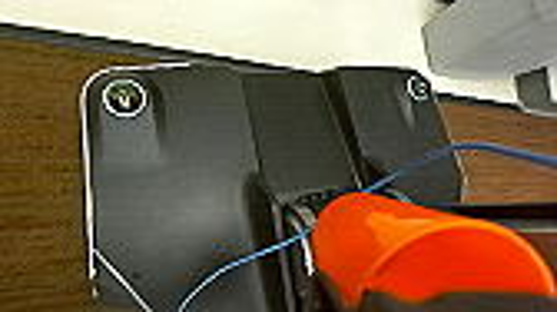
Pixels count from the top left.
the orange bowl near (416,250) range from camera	0.171 meters
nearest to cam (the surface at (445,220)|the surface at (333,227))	the surface at (445,220)
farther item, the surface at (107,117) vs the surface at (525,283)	the surface at (107,117)
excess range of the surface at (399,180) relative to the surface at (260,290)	0.150 meters
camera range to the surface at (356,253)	0.132 meters
